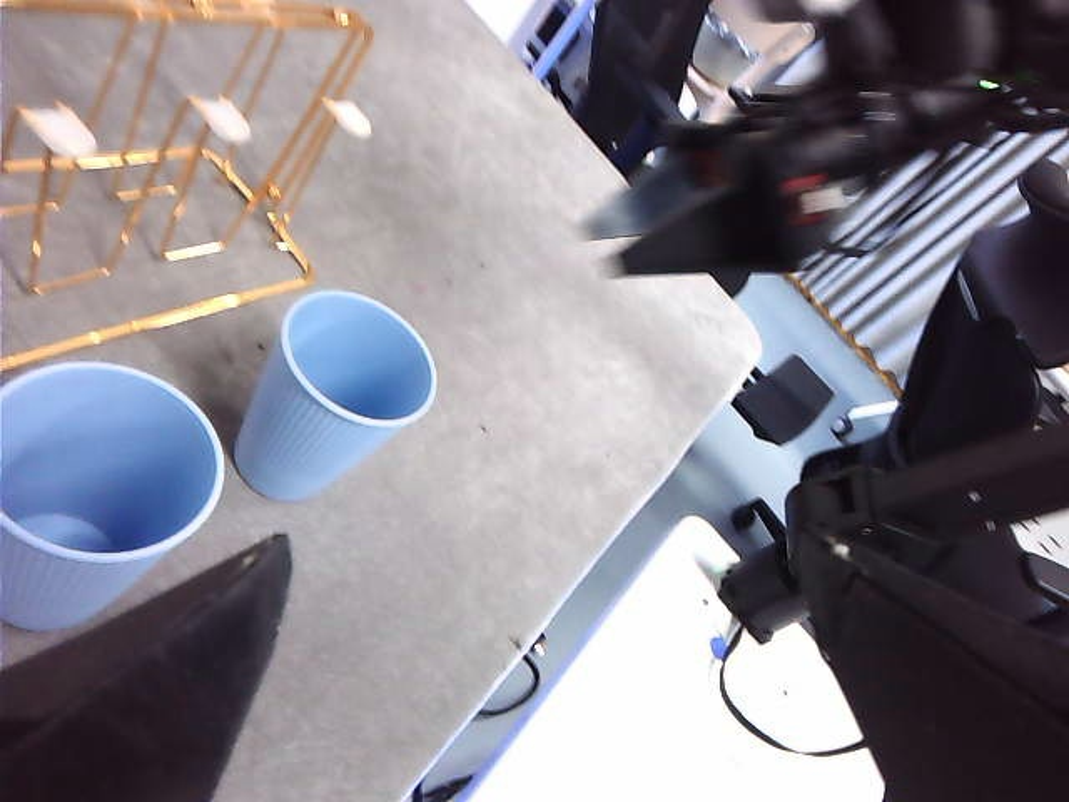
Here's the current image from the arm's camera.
In the real world, how wide is the blue cup at (346, 380)?
1: 4.3 in 2: 3.0 in

2: 3.0 in

Figure out the length of the blue cup at (346, 380).
1: 7.4 in 2: 4.6 in 3: 2.9 in

2: 4.6 in

For this image, determine the depth of the blue cup at (346, 380).
1: 27.2 in 2: 17.6 in

2: 17.6 in

